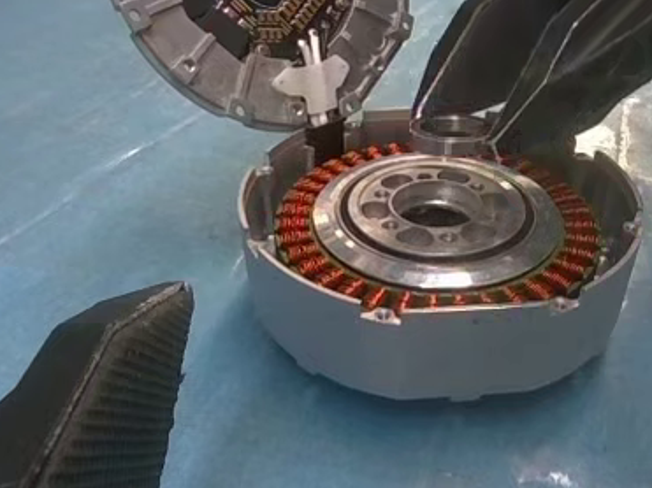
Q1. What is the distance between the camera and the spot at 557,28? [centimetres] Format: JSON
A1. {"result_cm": 14.7}

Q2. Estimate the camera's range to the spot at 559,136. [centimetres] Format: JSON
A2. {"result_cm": 15.0}

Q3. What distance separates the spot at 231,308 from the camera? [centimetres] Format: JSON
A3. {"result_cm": 18.4}

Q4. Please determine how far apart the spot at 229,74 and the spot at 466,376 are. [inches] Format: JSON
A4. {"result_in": 3.9}

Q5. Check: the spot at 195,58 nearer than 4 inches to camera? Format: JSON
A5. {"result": false}

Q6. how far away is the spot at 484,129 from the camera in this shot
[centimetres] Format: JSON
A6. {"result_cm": 15.9}

